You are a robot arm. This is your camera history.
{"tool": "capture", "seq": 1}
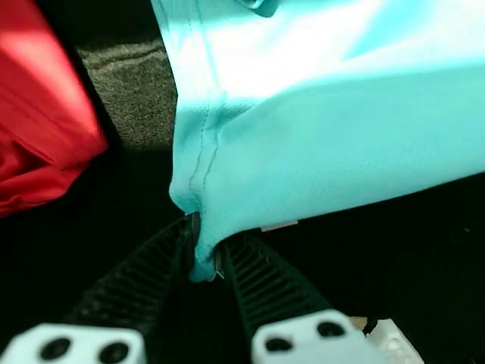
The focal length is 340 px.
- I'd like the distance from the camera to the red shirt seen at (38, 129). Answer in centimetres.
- about 18.1 cm
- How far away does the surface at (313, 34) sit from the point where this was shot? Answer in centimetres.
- about 17.2 cm
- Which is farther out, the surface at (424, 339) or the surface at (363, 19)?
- the surface at (424, 339)
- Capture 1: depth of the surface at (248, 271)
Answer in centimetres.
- about 10.3 cm
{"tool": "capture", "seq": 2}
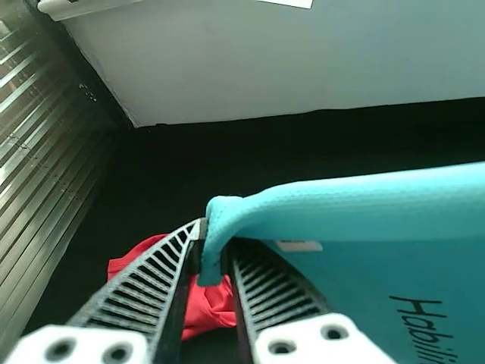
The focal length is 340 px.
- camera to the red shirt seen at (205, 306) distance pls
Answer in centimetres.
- about 41.4 cm
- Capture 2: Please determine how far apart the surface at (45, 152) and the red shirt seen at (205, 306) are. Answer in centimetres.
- about 39.6 cm
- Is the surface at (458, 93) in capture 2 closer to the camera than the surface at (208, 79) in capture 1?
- no
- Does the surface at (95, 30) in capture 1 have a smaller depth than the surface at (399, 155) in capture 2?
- yes
